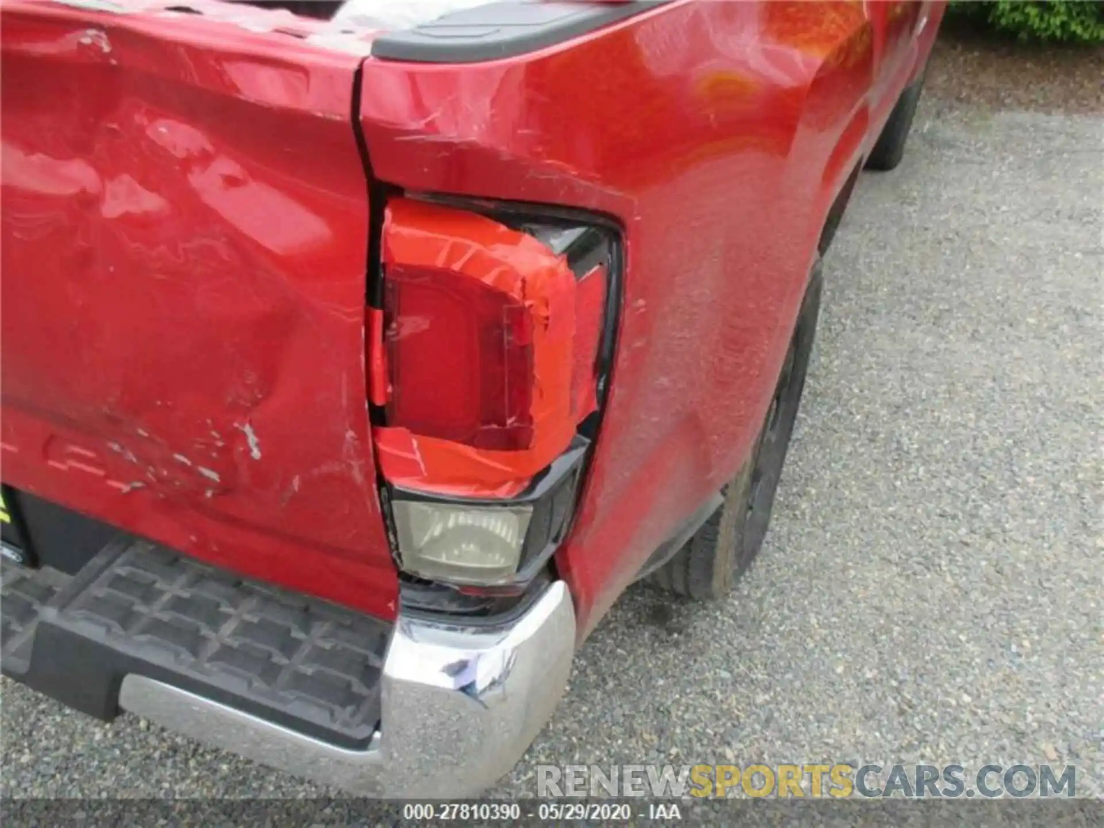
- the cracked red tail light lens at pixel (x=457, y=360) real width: 0.5 ft
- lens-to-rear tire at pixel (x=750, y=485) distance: 8.0 ft
